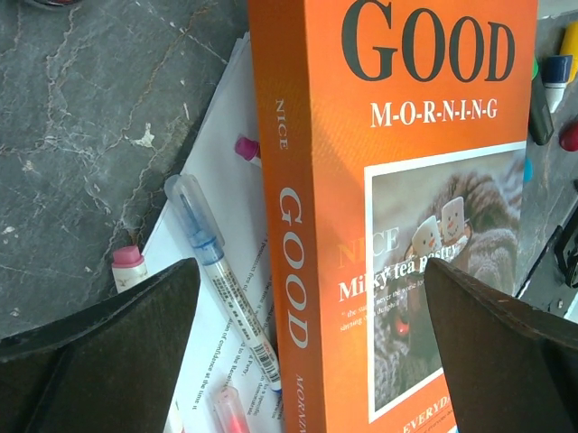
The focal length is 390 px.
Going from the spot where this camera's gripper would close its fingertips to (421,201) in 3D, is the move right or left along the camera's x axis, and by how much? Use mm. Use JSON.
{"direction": "right", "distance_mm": 58}

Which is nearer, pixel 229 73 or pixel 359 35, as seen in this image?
pixel 359 35

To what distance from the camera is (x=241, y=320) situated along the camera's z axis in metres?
0.197

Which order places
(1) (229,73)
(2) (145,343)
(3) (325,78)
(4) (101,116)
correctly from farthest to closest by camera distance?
1. (1) (229,73)
2. (4) (101,116)
3. (3) (325,78)
4. (2) (145,343)

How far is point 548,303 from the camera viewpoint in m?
0.429

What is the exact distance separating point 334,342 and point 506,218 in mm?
150

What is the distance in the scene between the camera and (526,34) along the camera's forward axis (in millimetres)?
220

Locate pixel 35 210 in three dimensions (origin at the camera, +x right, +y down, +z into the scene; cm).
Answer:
(-10.2, -0.2, 16.4)

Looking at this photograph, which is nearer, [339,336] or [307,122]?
[307,122]

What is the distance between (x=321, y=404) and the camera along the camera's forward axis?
183mm

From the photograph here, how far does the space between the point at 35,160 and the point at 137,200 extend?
0.136ft

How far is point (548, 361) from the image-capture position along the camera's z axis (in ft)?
0.220

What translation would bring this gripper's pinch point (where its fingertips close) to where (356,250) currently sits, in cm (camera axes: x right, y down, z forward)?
(2.2, -0.4, 2.4)

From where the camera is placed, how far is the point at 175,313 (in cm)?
12.5

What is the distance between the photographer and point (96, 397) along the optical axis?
0.082m

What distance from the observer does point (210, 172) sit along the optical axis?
0.623 ft

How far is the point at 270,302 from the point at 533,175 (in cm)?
30.6

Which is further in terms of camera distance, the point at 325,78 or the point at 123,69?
the point at 123,69

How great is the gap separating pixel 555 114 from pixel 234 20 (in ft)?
1.132

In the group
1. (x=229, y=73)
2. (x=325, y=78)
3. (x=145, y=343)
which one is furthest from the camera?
(x=229, y=73)

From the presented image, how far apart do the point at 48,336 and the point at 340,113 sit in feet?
0.395

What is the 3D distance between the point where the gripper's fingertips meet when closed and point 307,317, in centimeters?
4.1

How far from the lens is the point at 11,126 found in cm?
15.6

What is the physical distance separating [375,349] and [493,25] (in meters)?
0.182

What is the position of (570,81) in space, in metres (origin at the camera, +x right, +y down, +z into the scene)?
(0.265, -0.127, 0.347)

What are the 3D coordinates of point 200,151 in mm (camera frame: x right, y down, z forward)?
(-41, -31, 187)

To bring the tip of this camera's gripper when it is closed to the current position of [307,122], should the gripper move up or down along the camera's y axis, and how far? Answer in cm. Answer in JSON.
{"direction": "up", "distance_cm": 5.5}
